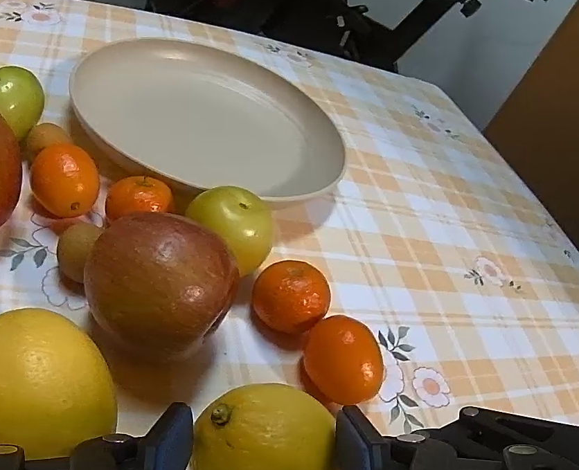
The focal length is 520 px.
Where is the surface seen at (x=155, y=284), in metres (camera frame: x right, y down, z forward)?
(-0.048, 0.017, 0.180)

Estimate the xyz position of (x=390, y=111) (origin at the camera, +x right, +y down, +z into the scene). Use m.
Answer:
(0.110, -0.135, 0.544)

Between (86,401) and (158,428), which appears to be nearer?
(158,428)

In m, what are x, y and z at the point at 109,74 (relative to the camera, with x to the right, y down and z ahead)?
(-0.125, -0.116, 0.340)

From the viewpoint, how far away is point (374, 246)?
348mm

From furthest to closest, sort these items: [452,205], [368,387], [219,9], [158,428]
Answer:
[219,9] > [452,205] > [368,387] > [158,428]

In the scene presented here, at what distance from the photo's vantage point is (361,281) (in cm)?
31.5

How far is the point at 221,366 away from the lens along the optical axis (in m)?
0.229

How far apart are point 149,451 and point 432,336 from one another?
0.237 meters

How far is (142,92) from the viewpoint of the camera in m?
0.354

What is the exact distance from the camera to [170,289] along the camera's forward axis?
7.14 inches

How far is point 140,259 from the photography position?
180mm

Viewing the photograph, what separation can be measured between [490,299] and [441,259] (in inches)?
1.91

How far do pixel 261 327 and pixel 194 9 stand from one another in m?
1.372

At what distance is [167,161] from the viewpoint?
311 mm

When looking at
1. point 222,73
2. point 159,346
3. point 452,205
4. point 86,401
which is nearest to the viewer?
point 86,401

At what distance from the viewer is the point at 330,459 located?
0.142 meters

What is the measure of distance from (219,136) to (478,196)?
0.877 feet

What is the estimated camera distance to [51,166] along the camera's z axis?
0.234 metres

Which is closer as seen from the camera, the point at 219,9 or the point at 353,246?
the point at 353,246

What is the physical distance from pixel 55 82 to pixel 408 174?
0.299 metres

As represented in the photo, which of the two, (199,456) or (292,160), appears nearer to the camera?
(199,456)

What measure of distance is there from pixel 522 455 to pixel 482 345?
9.74 inches
